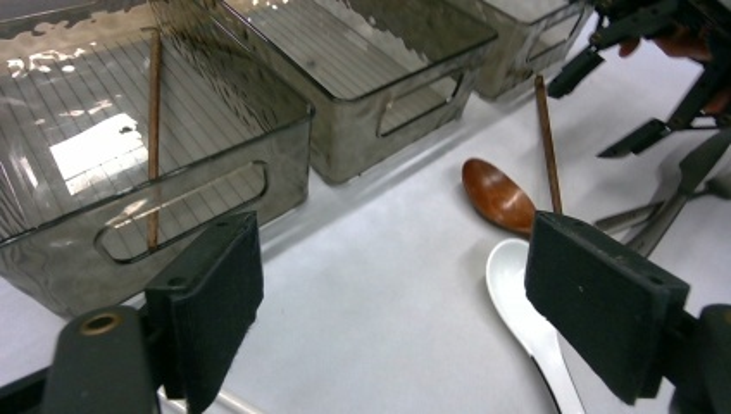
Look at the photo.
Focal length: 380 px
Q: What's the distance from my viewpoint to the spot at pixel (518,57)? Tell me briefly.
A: 32.2 centimetres or so.
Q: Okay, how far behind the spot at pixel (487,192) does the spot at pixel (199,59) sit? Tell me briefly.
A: Around 4.6 centimetres, I think.
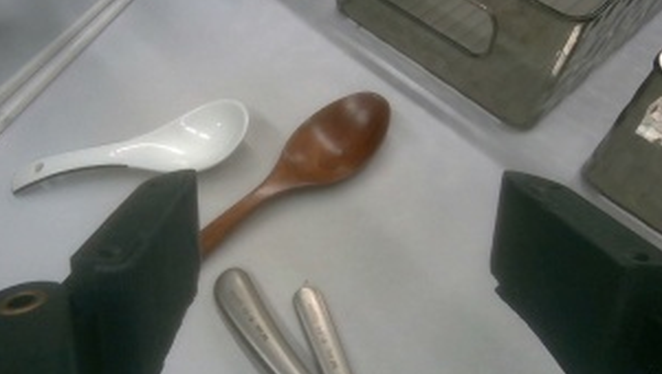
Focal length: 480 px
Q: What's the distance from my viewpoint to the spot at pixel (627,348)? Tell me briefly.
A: 7.4 centimetres or so.
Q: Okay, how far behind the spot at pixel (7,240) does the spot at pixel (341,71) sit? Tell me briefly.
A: Around 5.5 centimetres, I think.
